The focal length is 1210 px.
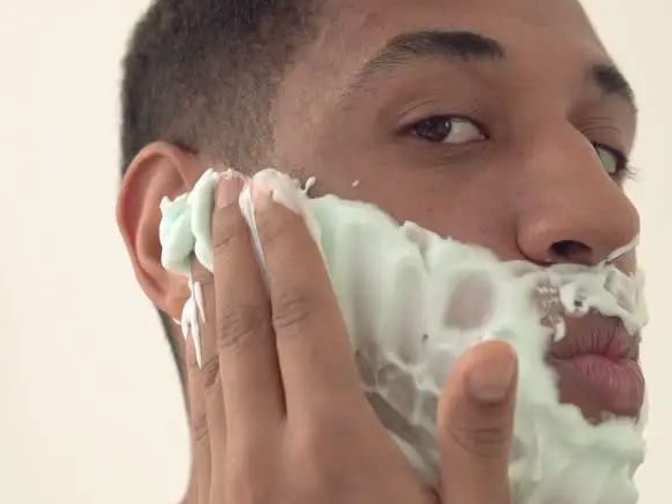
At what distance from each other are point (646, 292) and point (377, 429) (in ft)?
2.01

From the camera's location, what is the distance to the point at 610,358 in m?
0.59

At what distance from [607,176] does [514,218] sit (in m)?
0.05

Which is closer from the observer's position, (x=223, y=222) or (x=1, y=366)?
(x=223, y=222)

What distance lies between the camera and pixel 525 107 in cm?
63

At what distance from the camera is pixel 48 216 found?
1249 millimetres

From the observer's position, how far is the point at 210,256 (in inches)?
22.3

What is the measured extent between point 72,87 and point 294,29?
61 cm

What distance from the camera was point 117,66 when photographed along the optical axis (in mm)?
1232

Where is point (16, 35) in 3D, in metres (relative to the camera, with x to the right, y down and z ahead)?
(-0.34, -0.23, 1.28)

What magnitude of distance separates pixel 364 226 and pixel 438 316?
0.19 feet

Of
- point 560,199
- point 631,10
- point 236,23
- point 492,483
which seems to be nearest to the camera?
point 492,483

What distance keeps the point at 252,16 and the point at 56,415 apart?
645mm

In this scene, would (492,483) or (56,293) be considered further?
(56,293)

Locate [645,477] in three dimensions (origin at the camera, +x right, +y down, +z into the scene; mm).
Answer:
(263, 193, 1062)

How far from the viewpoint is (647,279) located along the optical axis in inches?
41.8

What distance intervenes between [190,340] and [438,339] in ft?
0.43

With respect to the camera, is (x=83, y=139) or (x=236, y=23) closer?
(x=236, y=23)

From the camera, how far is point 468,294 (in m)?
0.57

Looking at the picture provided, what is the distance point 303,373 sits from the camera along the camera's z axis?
1.67ft

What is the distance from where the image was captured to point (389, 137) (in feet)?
2.08

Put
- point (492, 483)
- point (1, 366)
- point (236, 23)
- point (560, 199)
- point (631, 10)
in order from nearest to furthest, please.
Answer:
point (492, 483) < point (560, 199) < point (236, 23) < point (631, 10) < point (1, 366)

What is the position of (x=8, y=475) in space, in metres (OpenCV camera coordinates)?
(-0.35, 0.24, 1.26)
